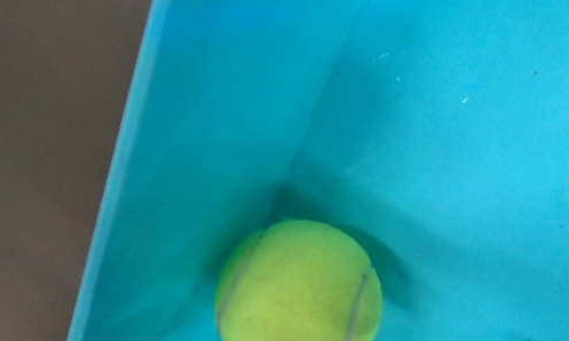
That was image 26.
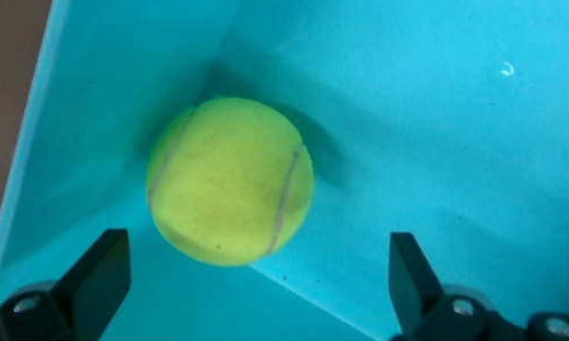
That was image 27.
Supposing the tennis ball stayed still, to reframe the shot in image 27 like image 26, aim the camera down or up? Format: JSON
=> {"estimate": "up"}
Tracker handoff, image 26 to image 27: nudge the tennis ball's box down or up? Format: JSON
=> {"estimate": "up"}
